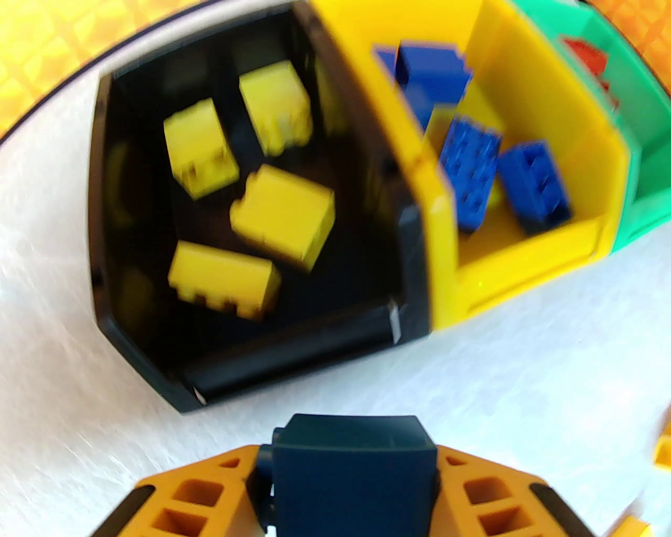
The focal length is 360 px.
Centering the tool tip on the black bin seen at (x=294, y=354) calls for a sideways translation of 0.9 cm to the left.
The fingertips would draw even with the black bin seen at (x=294, y=354) after a forward move of 4.9 cm.
I need to move sideways to line up with the dark brick seen at (x=354, y=466), and the move is 0.9 cm to the right.
